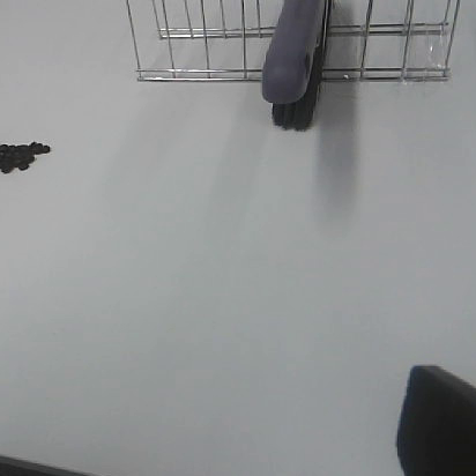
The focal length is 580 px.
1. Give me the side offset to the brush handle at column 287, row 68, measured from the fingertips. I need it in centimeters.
right by 7.3
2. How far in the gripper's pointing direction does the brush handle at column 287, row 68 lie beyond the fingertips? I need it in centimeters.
26.6
